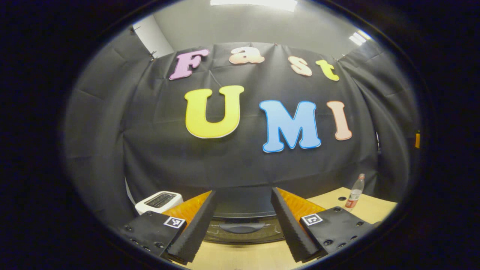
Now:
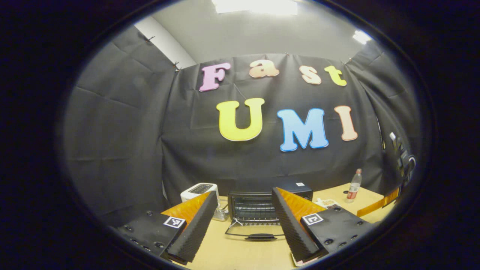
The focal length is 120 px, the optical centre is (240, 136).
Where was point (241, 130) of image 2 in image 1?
[212, 124]
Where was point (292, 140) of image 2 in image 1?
[278, 139]
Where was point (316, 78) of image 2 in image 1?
[307, 70]
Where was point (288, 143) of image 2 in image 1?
[273, 142]
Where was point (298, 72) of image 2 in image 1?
[286, 62]
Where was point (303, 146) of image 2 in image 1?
[292, 146]
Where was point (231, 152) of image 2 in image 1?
[201, 152]
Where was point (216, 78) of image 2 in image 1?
[190, 65]
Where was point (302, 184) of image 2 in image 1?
hidden
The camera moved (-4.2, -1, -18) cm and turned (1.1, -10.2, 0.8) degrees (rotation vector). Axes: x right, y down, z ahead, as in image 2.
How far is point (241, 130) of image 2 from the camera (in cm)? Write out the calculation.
In image 1: (212, 124)
Lens distortion: small
Corrected for the turn = (212, 124) rotated by (-1.1, 10.2, -0.8) degrees = (234, 127)
Parallax in x = 234 - 241 = -7 px, too small to triangulate
Estimated depth ≈ 80.1 cm
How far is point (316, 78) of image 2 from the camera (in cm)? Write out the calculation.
In image 1: (307, 70)
Lens distortion: too large to triangulate
Estimated depth ≈ 82.1 cm
